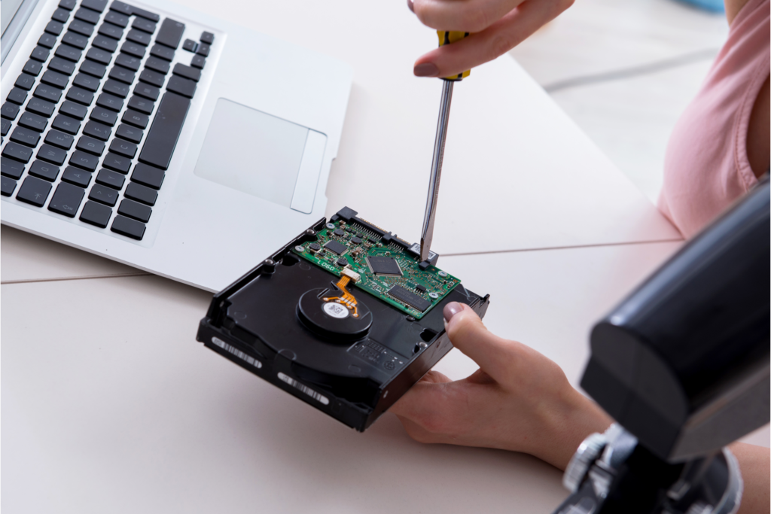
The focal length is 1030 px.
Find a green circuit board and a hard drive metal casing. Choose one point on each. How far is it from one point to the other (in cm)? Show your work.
Green circuit board: pixel (379, 265), depth ~ 61.8 cm
Hard drive metal casing: pixel (326, 357), depth ~ 54.0 cm
Gap across the image ~ 5.5 cm
Depth gap = 61.8 - 54.0 = 7.8 cm
Total distance = sqrt(gap across the image**2 + depth gap**2) = sqrt(5.5**2 + 7.8**2) = 9.5 cm
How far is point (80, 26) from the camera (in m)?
0.667
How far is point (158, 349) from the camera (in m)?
0.571
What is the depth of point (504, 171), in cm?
79.1
